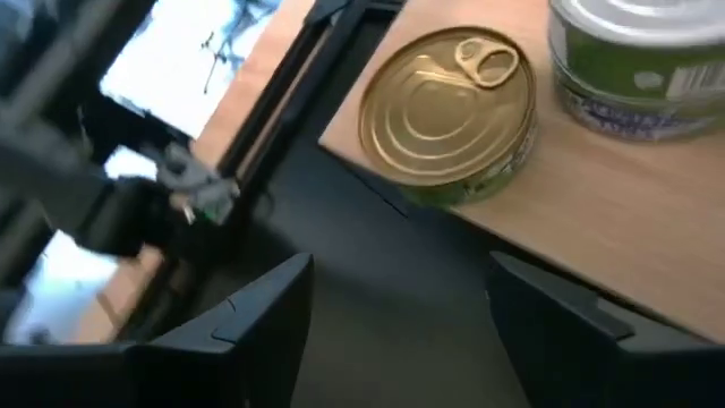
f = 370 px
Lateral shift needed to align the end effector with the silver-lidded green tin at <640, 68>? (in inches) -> 3.0 in right
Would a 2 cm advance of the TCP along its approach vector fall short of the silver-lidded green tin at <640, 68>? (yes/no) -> yes
